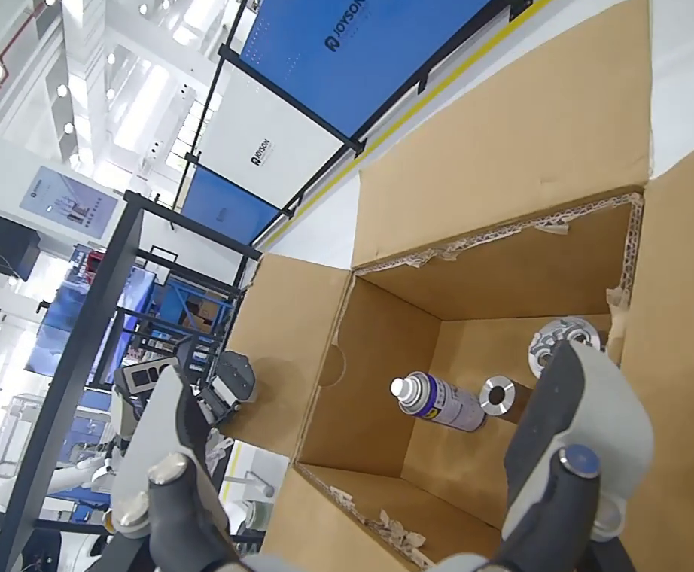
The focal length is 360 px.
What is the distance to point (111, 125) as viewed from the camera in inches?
190.19

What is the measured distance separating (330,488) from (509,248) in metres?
0.258

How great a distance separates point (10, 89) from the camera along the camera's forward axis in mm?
4148

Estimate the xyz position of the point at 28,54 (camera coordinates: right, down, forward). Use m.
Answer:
(-3.454, -2.518, 4.260)

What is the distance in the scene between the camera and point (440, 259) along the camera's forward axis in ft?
1.065

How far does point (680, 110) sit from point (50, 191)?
168.67 inches

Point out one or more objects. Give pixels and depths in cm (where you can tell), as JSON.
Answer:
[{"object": "blue label", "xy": [438, 403], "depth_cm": 33.0}, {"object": "short shiny metal ring", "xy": [498, 393]}]

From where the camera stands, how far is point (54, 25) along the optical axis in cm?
439.2

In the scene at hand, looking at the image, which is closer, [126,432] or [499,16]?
[126,432]

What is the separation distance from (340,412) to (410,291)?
0.523 ft

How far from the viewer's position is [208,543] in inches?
2.48

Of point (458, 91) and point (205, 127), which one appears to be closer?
point (458, 91)

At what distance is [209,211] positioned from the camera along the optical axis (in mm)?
3890

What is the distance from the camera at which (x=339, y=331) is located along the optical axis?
1.364 feet

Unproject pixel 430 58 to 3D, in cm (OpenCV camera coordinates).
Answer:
(50.4, -137.7, 232.8)

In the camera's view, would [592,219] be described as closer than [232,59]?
Yes

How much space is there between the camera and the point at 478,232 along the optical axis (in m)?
0.272

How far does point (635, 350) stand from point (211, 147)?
3694 millimetres
